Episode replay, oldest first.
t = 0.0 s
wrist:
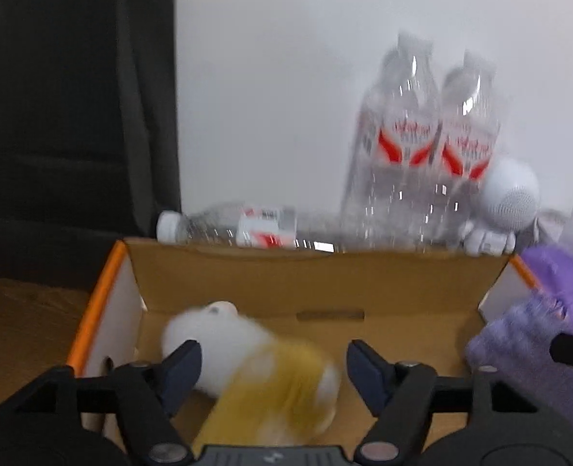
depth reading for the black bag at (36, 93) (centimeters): 19.4
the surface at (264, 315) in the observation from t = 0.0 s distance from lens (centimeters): 27.7
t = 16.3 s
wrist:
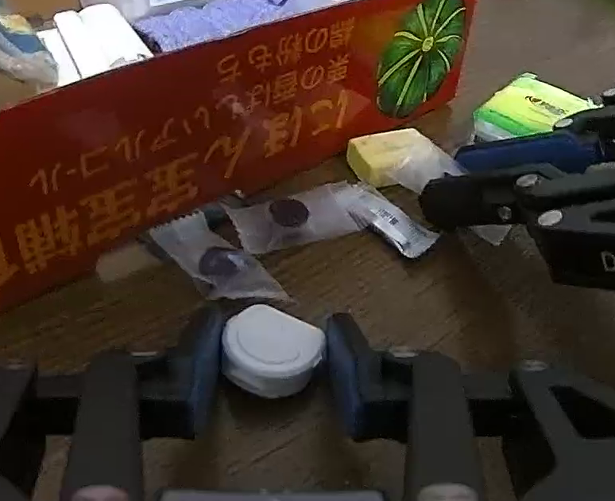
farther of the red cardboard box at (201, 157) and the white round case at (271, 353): red cardboard box
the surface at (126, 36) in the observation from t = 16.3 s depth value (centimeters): 25.8
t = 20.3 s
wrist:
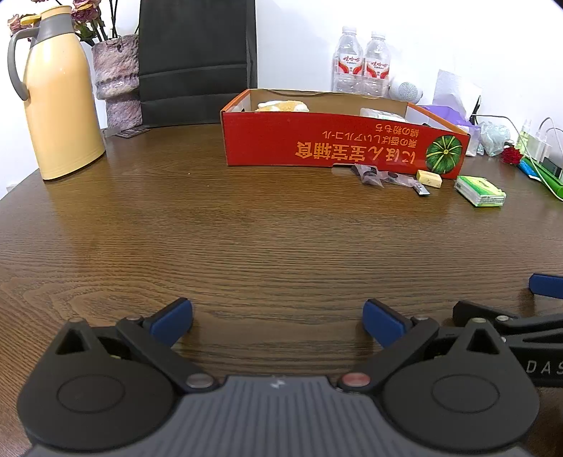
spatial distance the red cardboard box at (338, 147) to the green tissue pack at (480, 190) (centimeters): 18.5
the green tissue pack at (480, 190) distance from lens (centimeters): 25.7
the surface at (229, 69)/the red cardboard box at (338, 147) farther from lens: surface at (229, 69)
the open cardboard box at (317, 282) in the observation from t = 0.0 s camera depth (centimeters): 26.7
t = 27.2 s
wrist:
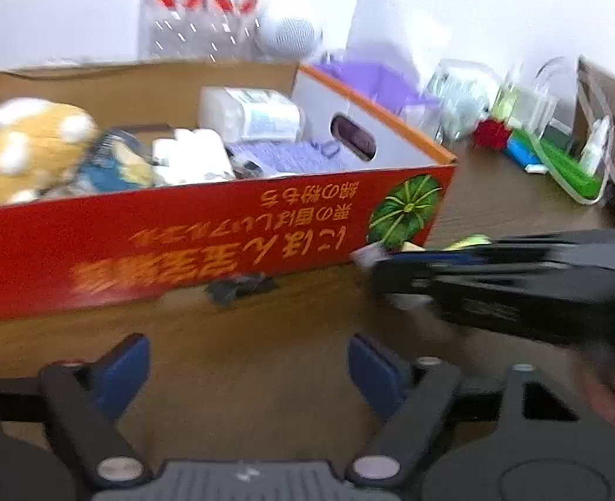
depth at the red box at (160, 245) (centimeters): 19.7
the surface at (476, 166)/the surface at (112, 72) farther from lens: surface at (476, 166)
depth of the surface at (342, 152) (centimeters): 37.7
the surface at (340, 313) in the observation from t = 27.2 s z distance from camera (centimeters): 24.3
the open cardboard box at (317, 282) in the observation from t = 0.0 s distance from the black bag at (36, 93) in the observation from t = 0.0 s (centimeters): 24.9
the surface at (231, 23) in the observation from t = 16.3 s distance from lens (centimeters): 31.3
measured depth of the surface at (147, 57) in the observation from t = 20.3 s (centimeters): 43.3
